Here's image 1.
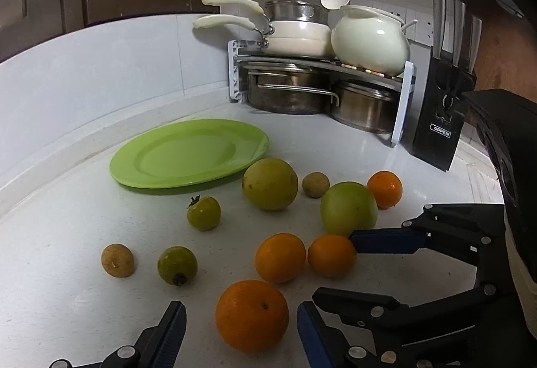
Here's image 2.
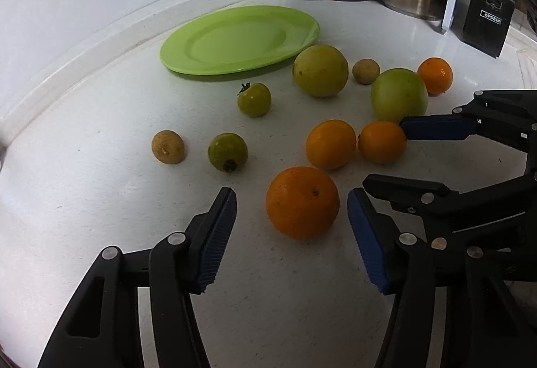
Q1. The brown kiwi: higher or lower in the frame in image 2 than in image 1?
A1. Higher.

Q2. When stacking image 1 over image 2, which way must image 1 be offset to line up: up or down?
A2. Up.

